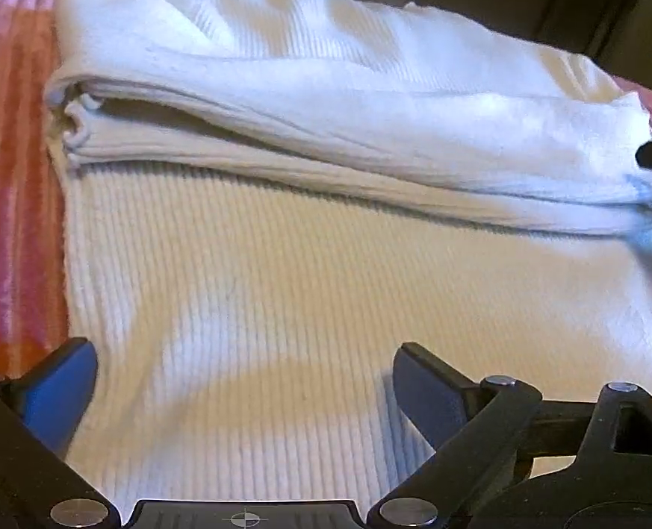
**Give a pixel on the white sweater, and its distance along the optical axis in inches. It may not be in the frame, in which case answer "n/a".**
(317, 291), 6.7 inches

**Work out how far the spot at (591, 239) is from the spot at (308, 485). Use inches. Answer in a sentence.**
I get 7.6 inches.

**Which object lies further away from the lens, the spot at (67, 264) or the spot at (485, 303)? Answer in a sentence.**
The spot at (485, 303) is the farther one.

